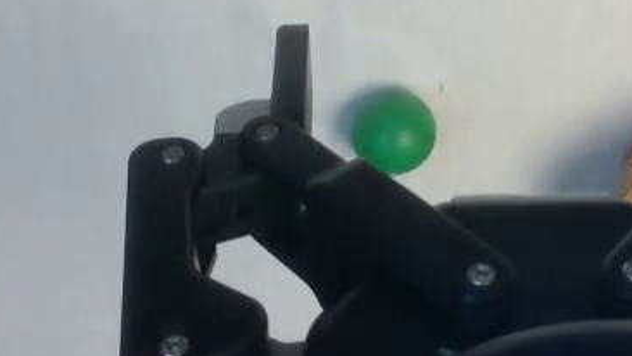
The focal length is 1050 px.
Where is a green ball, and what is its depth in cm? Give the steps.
Position in the image: (392, 123)
Edge pixels: (359, 107), (428, 153)
Size in pixels = √((428 - 359)² + (153 - 107)²) = 83 px
True size ≈ 4.2 cm
Distance = focal length · true size / size in pixels = 1050 · 4.2 / 83 = 53.1 cm
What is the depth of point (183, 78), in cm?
53.6
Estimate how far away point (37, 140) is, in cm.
55.4
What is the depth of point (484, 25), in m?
0.530
